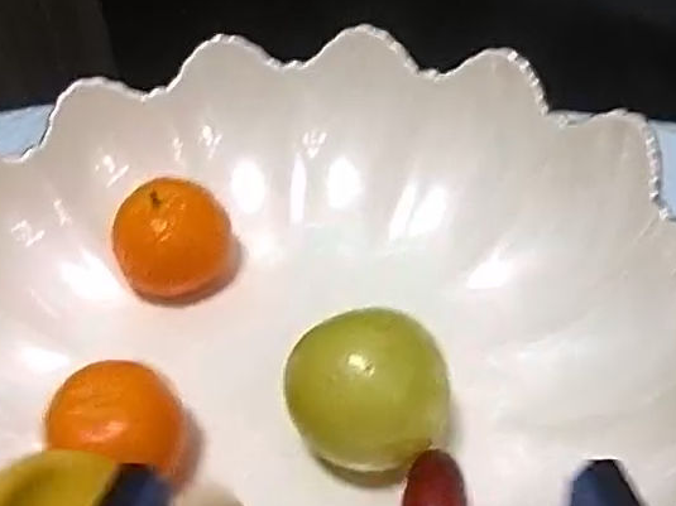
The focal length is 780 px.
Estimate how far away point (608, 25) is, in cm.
42.6
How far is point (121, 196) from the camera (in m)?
0.311
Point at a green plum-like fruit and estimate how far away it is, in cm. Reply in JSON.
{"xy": [365, 377], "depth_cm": 21.3}
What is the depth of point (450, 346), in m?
0.276
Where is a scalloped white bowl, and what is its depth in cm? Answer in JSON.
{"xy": [478, 212], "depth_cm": 29.6}
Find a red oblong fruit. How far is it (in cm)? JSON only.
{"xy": [435, 491], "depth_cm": 21.4}
